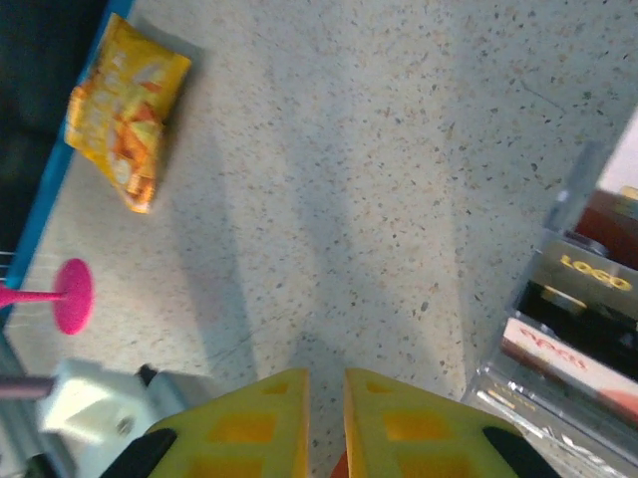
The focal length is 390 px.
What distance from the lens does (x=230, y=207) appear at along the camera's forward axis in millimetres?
285

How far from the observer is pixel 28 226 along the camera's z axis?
18.40 inches

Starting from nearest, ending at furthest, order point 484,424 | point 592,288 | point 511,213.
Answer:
point 484,424 → point 592,288 → point 511,213

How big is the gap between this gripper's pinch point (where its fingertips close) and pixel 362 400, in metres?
0.022

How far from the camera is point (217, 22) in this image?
1.031 feet

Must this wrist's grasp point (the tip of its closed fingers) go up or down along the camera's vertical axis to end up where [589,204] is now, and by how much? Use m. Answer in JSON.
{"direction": "up", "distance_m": 0.044}

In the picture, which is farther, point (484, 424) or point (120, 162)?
point (120, 162)

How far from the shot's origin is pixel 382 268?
0.720ft

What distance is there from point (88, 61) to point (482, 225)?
47.1 cm

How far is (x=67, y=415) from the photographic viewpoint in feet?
0.449

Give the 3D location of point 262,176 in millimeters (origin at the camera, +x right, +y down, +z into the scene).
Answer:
(-40, -46, 272)

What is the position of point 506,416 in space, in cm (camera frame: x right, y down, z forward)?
(8.6, 8.0, 17.7)

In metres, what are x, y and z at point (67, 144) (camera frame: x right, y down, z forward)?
(-0.289, -0.112, 0.440)

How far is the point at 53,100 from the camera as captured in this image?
436 millimetres

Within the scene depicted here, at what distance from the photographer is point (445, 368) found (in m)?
0.196

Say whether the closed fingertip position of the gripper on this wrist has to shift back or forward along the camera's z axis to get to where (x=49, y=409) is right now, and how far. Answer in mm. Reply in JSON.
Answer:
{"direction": "forward", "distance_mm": 41}

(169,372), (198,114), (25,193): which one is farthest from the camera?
(25,193)

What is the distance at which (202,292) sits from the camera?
29.0 centimetres

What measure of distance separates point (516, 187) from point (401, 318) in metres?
0.088

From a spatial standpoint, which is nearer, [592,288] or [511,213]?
[592,288]

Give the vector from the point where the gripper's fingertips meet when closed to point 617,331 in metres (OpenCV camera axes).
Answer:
(0.082, -0.010, 0.015)

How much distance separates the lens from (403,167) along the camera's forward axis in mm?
220

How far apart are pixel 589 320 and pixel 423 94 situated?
0.151m

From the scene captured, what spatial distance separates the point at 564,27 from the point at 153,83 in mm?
276

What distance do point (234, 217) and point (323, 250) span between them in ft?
0.260

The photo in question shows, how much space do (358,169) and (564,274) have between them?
5.77 inches
